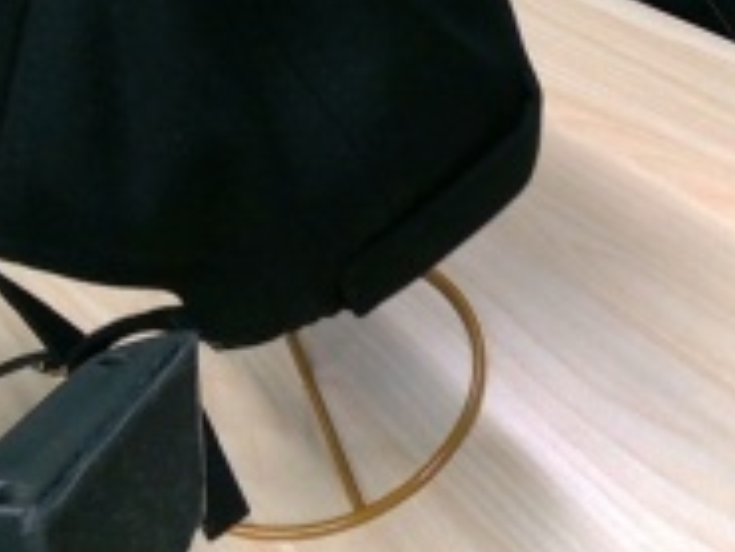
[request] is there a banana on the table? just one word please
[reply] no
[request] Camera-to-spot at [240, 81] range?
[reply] Around 19 cm.
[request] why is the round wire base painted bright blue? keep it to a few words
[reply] it's not blue, it's gold-coloured
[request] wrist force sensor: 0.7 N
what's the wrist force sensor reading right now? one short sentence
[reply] the wrist force sensor reads 0.7 N.
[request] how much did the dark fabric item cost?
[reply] i can't tell its price from a photo.
